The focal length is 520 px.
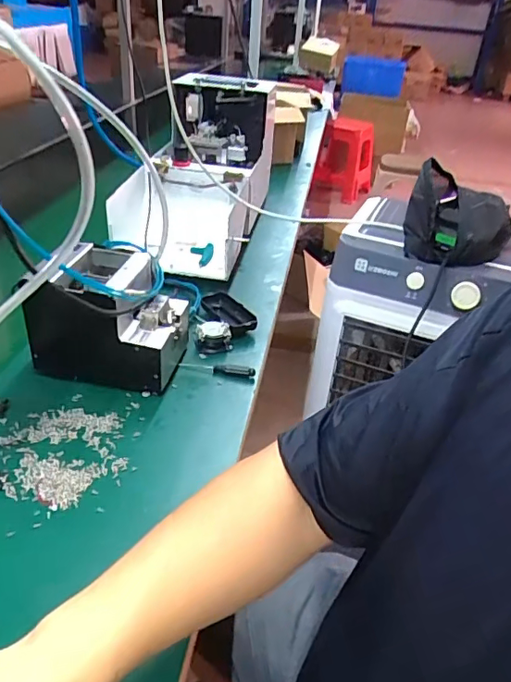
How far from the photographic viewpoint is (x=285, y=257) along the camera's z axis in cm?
110.6

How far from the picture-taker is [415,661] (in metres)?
0.28

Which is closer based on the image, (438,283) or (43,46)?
(438,283)

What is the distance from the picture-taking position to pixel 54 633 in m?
0.33

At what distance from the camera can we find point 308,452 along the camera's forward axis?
395mm

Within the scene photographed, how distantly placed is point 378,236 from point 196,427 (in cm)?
41.9

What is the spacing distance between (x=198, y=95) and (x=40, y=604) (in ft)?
3.18

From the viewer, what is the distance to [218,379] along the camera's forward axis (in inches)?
28.65

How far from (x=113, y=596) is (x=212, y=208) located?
31.28 inches

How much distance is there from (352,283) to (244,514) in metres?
0.48

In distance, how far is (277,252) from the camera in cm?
108.6

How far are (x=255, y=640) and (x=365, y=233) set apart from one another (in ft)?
1.95

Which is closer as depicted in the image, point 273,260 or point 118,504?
point 118,504

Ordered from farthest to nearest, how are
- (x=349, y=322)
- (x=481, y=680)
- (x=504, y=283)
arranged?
1. (x=349, y=322)
2. (x=504, y=283)
3. (x=481, y=680)

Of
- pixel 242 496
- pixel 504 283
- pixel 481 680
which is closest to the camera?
pixel 481 680

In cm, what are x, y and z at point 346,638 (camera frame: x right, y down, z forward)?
(6.9, 22.4, 39.0)

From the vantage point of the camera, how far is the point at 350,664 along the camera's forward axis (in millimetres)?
370

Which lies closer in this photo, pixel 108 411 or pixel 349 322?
pixel 108 411

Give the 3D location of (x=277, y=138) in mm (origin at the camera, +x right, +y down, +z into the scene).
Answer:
(59, -551, 1411)

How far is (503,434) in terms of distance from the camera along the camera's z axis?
0.883 ft

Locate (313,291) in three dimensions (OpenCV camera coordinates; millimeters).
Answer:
(221, -187, 1981)

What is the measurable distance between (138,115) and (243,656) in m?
1.95

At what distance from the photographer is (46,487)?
1.808 ft
